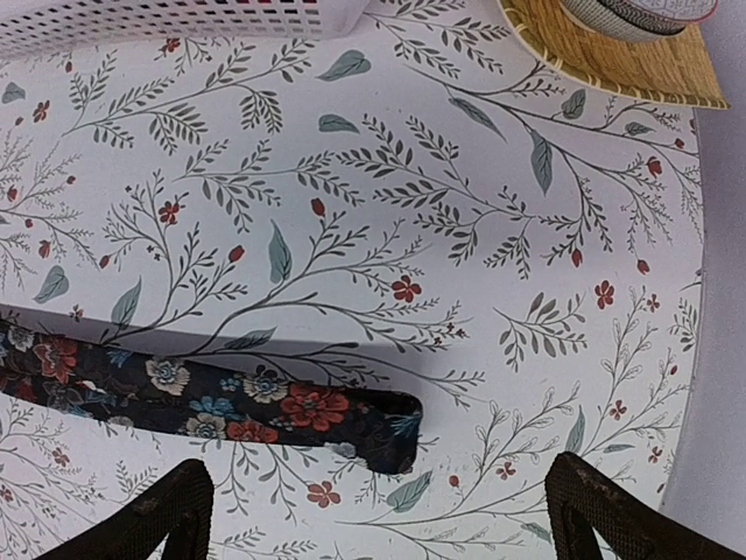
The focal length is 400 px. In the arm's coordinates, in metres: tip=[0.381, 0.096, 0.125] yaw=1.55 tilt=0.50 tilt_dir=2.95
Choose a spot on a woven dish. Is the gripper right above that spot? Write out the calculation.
Woven dish: at (669, 70)
Going straight down, the gripper lands at: (360, 390)
Offset right in the picture ≈ 0.232 m
Offset up in the picture ≈ 0.205 m
Picture right, in the arm's axes = (cos(yaw), sin(yaw)) = (cos(1.55), sin(1.55)) = (0.021, 1.000)
Picture up, in the arm's axes = (-sin(yaw), cos(yaw)) = (-1.000, 0.021)
Move = offset right × picture right + offset up × picture up = 0.232 × (0.021, 1.000) + 0.205 × (-1.000, 0.021) = (-0.200, 0.236) m
New position = tip + move = (0.381, 0.096) + (-0.200, 0.236) = (0.181, 0.332) m
Length of the move = √((-0.200)² + 0.236²) = 0.309 m
Lined up (within 0.02 m)? 0.309 ≥ 0.02, so no
